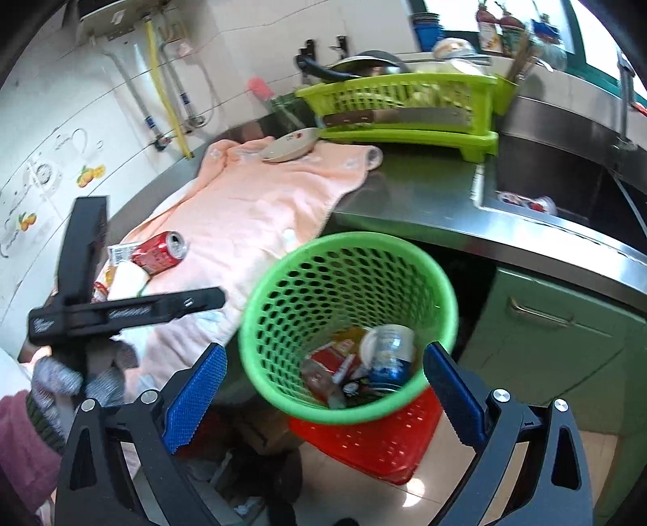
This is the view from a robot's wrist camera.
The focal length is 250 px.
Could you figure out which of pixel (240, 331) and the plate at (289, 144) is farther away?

The plate at (289, 144) is farther.

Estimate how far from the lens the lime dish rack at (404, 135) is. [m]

0.408 m or so.

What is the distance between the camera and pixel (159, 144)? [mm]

561 mm, roughly.

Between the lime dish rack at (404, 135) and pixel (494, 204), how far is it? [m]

My estimate is 0.222 m.

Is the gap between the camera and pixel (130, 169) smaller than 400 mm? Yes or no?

No

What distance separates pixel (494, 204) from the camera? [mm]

293 mm or so.

